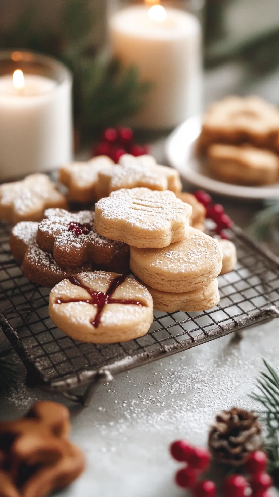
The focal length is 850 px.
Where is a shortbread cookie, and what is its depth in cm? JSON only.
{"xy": [101, 308], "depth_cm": 48.6}
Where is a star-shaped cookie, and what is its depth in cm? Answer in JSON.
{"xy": [142, 217], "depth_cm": 51.4}
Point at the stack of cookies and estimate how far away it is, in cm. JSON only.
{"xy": [163, 247], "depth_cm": 51.5}
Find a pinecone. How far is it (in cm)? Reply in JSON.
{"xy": [235, 436], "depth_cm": 45.8}
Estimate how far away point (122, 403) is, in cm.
49.9
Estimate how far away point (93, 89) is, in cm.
74.1
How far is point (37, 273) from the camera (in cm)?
52.5
